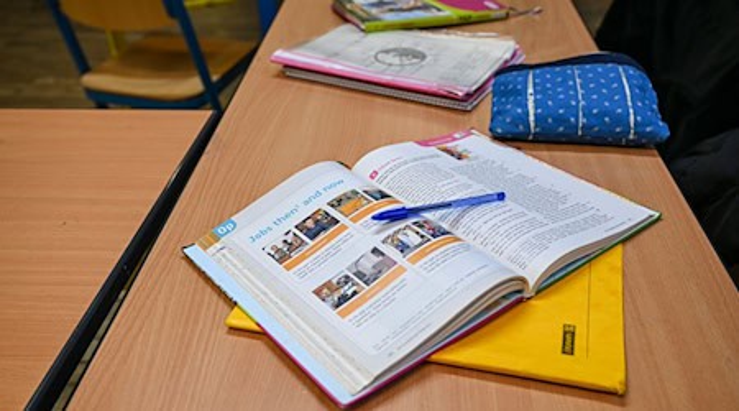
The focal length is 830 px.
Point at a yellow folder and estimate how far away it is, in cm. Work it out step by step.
Location: (547, 331)
Endpoints: (229, 324), (623, 327)
Apparent size = sqrt((623 - 229)^2 + (327 - 324)^2) = 394 px
Physical size ≈ 34.1 cm
Depth = focal length * physical size / apparent size = 830 * 34.1 / 394 = 71.8 cm
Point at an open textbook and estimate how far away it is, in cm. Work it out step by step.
Location: (411, 262)
Endpoints: (230, 295), (657, 212)
Apparent size = sqrt((657 - 230)^2 + (295 - 212)^2) = 435 px
Physical size ≈ 40.8 cm
Depth = focal length * physical size / apparent size = 830 * 40.8 / 435 = 77.8 cm
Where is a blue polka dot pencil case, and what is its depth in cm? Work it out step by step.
Location: (577, 102)
Endpoints: (493, 99), (656, 106)
Apparent size = sqrt((656 - 493)^2 + (106 - 99)^2) = 163 px
Physical size ≈ 18.8 cm
Depth = focal length * physical size / apparent size = 830 * 18.8 / 163 = 95.7 cm
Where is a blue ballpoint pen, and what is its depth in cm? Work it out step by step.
Location: (437, 206)
Endpoints: (373, 217), (504, 194)
Apparent size = sqrt((504 - 373)^2 + (217 - 194)^2) = 133 px
Physical size ≈ 12.9 cm
Depth = focal length * physical size / apparent size = 830 * 12.9 / 133 = 80.5 cm
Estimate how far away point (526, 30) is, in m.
1.274
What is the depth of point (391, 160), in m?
0.907
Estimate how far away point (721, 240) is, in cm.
91.9
